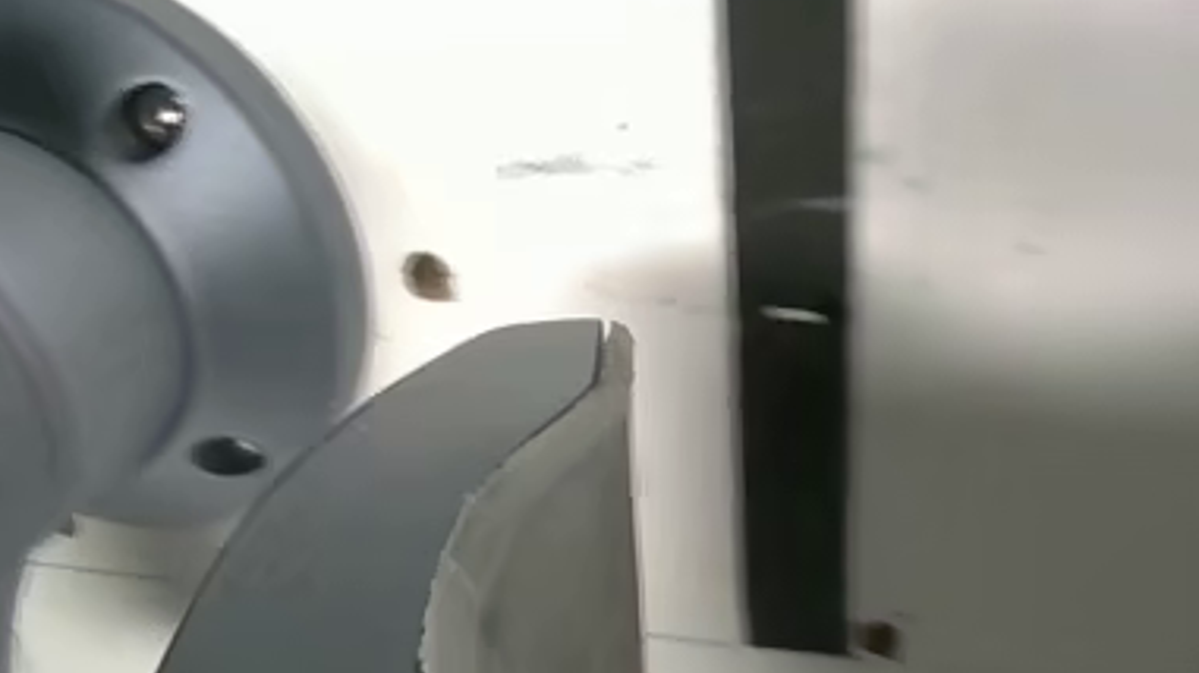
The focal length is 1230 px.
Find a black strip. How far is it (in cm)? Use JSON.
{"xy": [791, 196], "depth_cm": 18.8}
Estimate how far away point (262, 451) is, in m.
0.221
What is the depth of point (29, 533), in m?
0.174
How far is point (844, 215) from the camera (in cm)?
18.7
